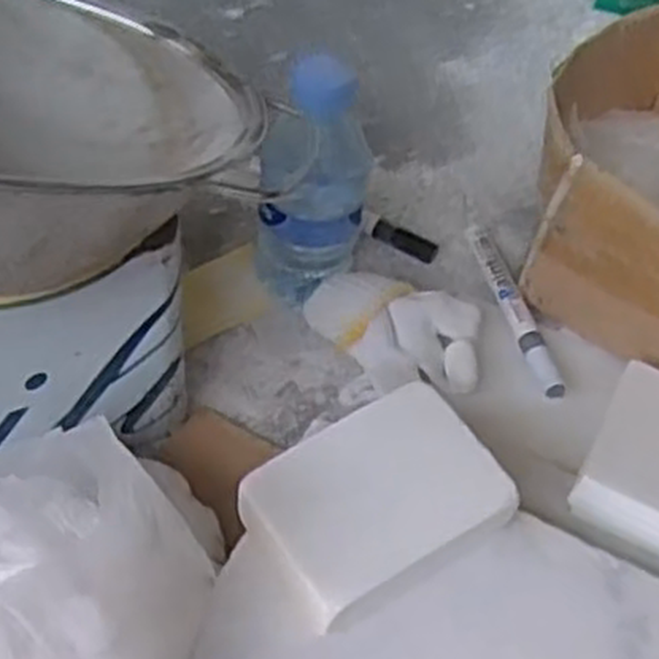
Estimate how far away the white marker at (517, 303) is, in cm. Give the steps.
Opposite edges: (473, 225), (559, 398)
Actual size across the line of sight ≈ 11.9 cm
Apparent size = sqrt((559 - 473)^2 + (398 - 225)^2) = 193 px
Focal length ≈ 990 px
Depth = focal length * actual size / apparent size = 990 * 11.9 / 193 = 61.0 cm
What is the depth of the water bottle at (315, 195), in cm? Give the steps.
Opposite edges: (335, 58), (289, 304)
Actual size across the line of sight ≈ 14.4 cm
Apparent size = sqrt((335 - 289)^2 + (304 - 58)^2) = 250 px
Depth = focal length * actual size / apparent size = 990 * 14.4 / 250 = 57.0 cm
